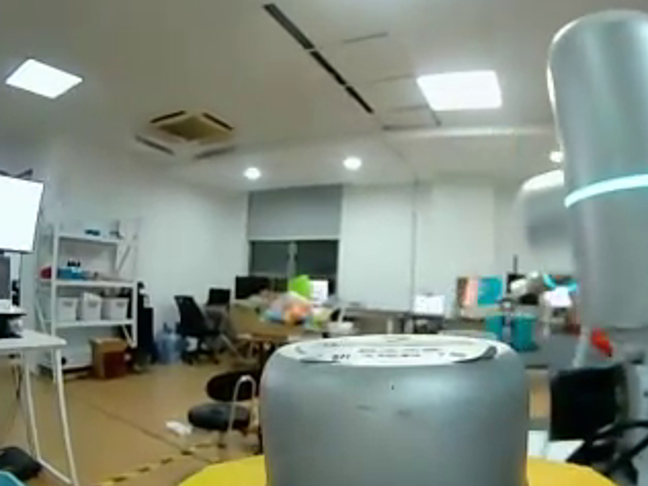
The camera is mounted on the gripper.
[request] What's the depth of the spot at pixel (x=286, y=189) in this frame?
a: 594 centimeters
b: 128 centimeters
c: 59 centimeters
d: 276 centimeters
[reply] a
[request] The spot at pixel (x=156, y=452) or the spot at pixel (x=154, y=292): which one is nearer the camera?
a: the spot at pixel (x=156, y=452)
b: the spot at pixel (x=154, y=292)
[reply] a
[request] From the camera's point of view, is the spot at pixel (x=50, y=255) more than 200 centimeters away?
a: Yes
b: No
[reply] a
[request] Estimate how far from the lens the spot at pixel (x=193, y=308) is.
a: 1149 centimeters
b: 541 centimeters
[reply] b
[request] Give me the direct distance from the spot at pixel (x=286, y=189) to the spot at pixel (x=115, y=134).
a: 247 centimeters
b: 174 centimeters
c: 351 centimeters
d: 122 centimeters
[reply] a
